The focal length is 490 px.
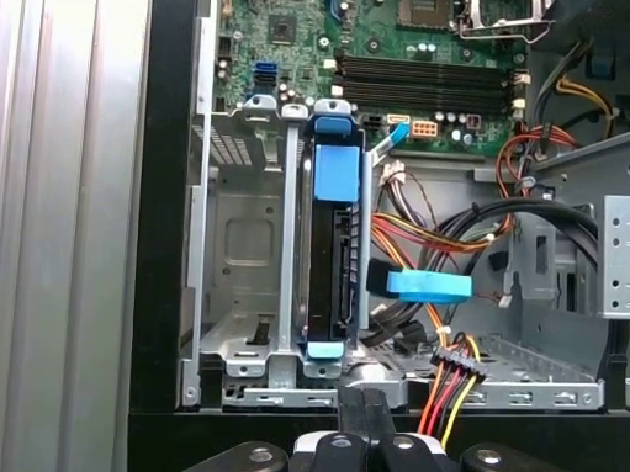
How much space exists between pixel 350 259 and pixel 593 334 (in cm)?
17.9

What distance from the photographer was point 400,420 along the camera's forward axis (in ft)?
0.712

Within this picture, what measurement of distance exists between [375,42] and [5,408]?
1.334ft

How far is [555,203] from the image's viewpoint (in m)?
0.306

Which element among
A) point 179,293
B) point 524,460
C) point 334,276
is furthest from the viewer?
point 334,276

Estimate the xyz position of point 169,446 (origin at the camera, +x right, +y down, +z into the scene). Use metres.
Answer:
(-0.062, 0.090, 0.211)

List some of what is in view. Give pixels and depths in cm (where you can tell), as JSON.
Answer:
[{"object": "disk", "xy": [334, 258], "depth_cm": 24.0}, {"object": "blue data cable", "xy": [429, 285]}]

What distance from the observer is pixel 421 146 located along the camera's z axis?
39.0 cm

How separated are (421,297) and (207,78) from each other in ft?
0.452

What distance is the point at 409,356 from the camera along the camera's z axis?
1.124 feet

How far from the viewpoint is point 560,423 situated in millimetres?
223

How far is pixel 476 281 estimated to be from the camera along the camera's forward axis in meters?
0.403

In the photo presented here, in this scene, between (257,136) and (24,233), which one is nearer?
(257,136)

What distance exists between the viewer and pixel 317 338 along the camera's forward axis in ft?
0.778

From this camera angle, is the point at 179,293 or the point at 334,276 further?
the point at 334,276

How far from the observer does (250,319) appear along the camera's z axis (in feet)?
1.158

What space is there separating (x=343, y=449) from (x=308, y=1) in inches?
14.29

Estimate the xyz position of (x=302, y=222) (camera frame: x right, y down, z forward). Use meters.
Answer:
(-0.006, -0.007, 0.244)
